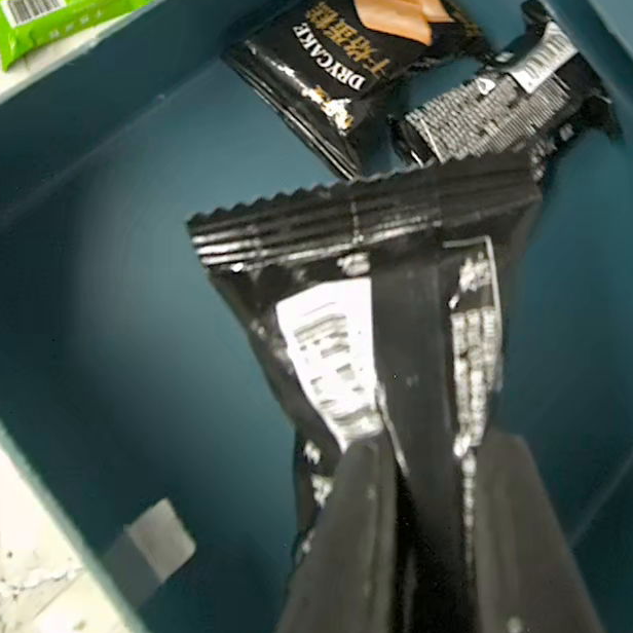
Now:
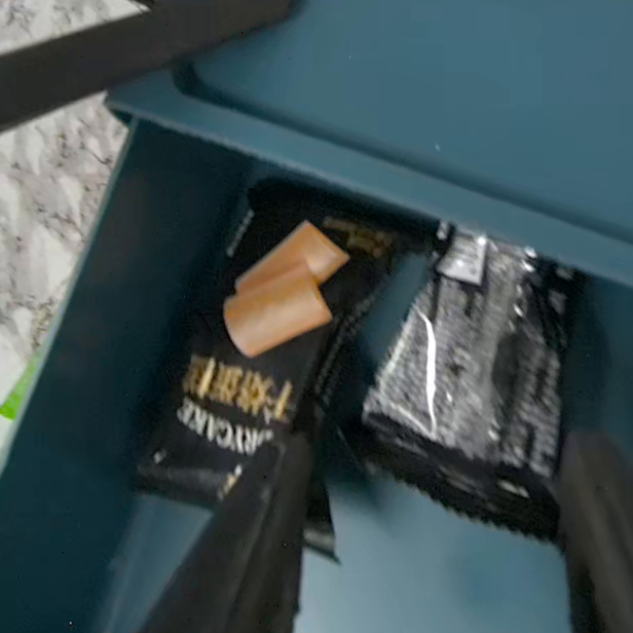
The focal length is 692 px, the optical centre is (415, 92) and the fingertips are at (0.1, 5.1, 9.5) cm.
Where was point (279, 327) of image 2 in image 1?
[392, 25]
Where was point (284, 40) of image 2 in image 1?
out of view
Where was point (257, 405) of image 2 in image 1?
[359, 57]
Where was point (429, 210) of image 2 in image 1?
[547, 10]
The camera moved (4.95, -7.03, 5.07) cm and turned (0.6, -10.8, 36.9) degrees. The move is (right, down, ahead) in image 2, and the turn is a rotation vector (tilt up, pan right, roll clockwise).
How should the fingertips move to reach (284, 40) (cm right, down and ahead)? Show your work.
Same point in image 1: out of view, so can't triangulate
Estimated depth: about 13.9 cm
Right of the camera = (x - centre x) * depth / focal length = (284 - 415) * 13.9 / 692 = -2.6 cm
Down from the camera = (y - centre y) * depth / focal length = (40 - 92) * 13.9 / 692 = -1.0 cm
Offset = (right, down, depth) - fingertips = (-2.6, -1.0, 13.9) - (0.1, 5.1, 9.5) = (-2.7, -6.1, 4.4) cm
Between the fingers? no
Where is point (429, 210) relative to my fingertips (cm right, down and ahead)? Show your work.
Same point in image 1: (547, 10)
Lens distortion: small
With the camera's turn undone = (547, 10) rotated by (-0.6, 10.8, -36.9) degrees = (600, -94)
Shift in y = -94 - 210 = -304 px
Pixels from centre = -94 - 92 = -186 px
Depth = (focal length * move down - pixels from centre * move ahead) / shift = (692 * (-7.03) - (-186) * 5.07) / (-304) = (-4864.76 - (-943.02)) / (-304) = -3921.74 / (-304) = 12.9 cm
Right of the camera = (x - centre x) * depth / focal length = (429 - 415) * 12.9 / 692 = 0.3 cm
Down from the camera = (y - centre y) * depth / focal length = (210 - 92) * 12.9 / 692 = 2.2 cm
Offset = (right, down, depth) - fingertips = (0.3, 2.2, 12.9) - (0.1, 5.1, 9.5) = (0.2, -2.9, 3.4) cm
Between the fingers? no
